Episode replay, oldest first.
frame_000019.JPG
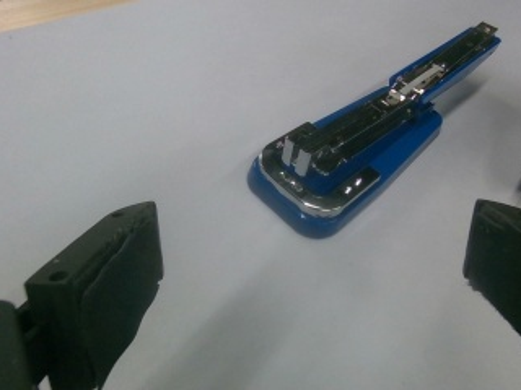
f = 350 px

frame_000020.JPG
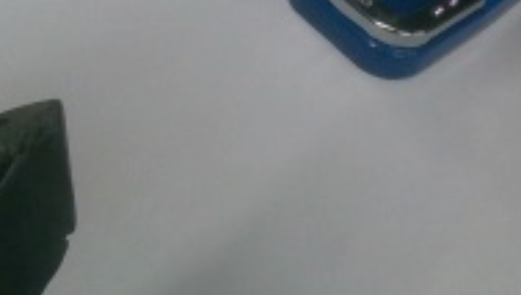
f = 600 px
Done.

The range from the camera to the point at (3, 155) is 7.7cm.
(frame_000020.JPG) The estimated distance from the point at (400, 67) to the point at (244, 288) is 9.0cm.
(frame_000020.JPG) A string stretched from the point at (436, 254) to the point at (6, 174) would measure 12.2cm.
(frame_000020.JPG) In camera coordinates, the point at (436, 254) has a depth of 16.5cm.
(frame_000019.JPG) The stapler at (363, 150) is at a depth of 18.2cm.
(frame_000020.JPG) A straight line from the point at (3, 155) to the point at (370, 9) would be 14.2cm long.
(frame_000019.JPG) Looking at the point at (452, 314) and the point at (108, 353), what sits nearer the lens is the point at (108, 353).
